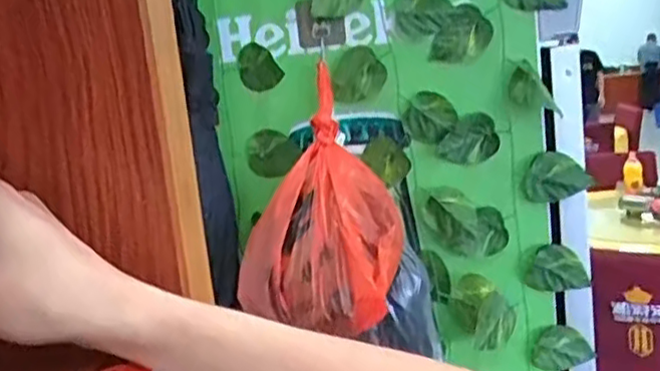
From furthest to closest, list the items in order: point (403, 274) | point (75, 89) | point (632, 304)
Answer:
point (632, 304) > point (403, 274) > point (75, 89)

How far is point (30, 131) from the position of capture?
0.411 meters

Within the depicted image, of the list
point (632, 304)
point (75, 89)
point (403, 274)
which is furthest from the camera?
point (632, 304)

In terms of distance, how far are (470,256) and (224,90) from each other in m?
0.409

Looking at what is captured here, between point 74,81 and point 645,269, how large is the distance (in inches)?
84.76

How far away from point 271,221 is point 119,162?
0.461 m

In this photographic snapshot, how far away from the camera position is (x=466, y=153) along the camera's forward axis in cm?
93.3

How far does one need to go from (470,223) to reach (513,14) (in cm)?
27.4

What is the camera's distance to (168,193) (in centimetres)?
41.4

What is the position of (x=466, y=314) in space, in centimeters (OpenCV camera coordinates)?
(19.2, 18.1, 97.5)

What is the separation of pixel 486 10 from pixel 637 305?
179.9cm

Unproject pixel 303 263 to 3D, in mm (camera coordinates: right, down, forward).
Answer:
(-31, 91, 813)

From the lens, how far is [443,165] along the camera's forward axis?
3.039ft

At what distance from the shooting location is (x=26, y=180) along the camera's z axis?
1.376ft

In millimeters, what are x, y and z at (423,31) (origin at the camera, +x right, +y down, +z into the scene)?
(121, -198, 893)

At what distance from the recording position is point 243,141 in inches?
38.41

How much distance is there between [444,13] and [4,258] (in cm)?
67.9

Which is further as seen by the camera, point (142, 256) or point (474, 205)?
point (474, 205)

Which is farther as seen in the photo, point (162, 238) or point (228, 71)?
point (228, 71)

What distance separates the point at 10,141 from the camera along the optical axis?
41.5cm

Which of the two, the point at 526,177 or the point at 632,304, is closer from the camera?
the point at 526,177

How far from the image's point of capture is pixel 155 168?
0.408 m

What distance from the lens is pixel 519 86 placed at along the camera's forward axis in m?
0.906
